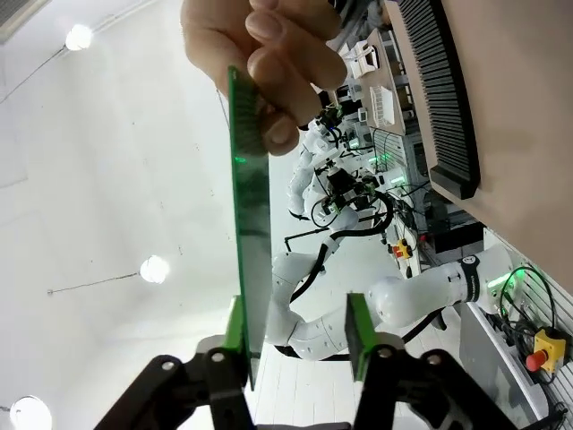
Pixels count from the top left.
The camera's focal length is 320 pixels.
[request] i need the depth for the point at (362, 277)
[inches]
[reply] About 191.3 in.
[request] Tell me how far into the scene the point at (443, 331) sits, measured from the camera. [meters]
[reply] Looks like 2.701 m.
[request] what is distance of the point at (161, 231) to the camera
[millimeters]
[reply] It's roughly 5410 mm from the lens.
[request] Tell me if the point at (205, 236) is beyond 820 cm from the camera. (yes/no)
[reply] no
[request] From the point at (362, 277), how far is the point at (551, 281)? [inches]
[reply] ~174.3 in
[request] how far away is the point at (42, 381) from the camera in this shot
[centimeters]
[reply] 308.6 cm or so.
